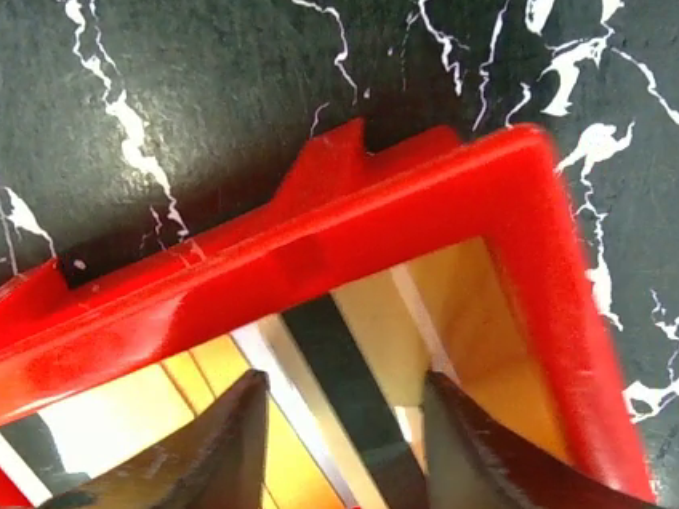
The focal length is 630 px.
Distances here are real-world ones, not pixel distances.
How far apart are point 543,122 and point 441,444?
0.278ft

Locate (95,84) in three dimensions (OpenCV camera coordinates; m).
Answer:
(-0.059, -0.041, 0.157)

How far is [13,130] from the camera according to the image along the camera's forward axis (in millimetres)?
162

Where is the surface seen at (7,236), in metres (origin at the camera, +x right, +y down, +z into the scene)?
(-0.091, -0.005, 0.173)

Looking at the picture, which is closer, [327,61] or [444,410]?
[444,410]

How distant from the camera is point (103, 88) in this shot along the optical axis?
0.515 feet

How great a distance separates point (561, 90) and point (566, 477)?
0.10m

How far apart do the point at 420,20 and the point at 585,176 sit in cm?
5.5

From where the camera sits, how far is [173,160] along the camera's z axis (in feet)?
0.53

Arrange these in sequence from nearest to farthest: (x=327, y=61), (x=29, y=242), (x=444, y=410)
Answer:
(x=444, y=410)
(x=327, y=61)
(x=29, y=242)

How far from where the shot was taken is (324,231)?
87 mm

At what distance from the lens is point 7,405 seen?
0.10 m

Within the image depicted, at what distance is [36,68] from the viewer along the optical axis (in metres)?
0.16

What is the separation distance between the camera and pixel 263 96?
155 millimetres

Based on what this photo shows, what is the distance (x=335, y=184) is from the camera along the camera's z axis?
0.376 feet

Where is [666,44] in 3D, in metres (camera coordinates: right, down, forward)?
(0.074, -0.048, 0.144)

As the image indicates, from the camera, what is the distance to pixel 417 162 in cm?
13.4

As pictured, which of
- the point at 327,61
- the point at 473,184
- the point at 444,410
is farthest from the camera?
the point at 327,61

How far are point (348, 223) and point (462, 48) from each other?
0.260 feet

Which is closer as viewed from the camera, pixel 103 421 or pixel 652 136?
pixel 652 136

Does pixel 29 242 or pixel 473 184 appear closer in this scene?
pixel 473 184

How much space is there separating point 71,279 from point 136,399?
1.50 inches
